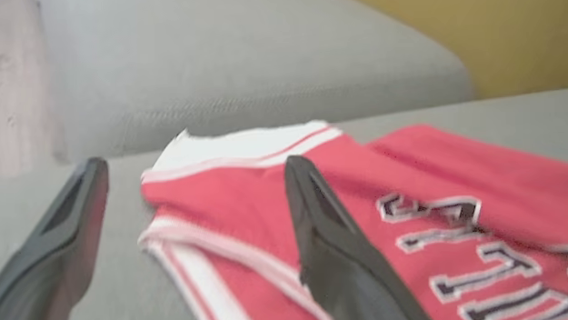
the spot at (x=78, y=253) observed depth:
0.075 m
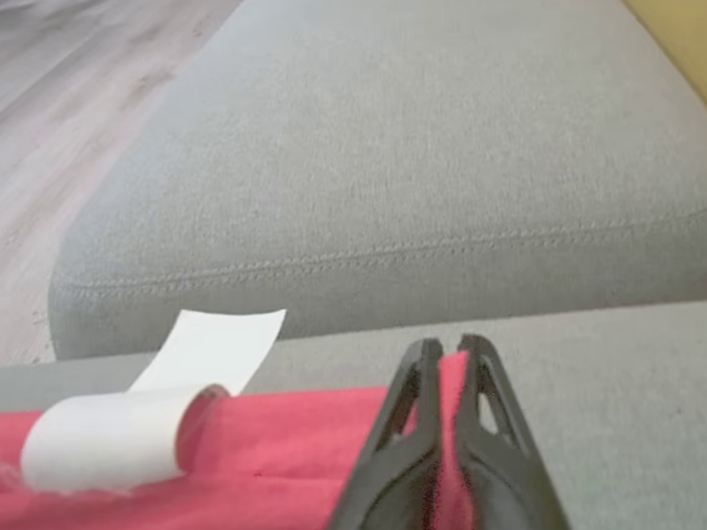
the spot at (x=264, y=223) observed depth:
0.450 m
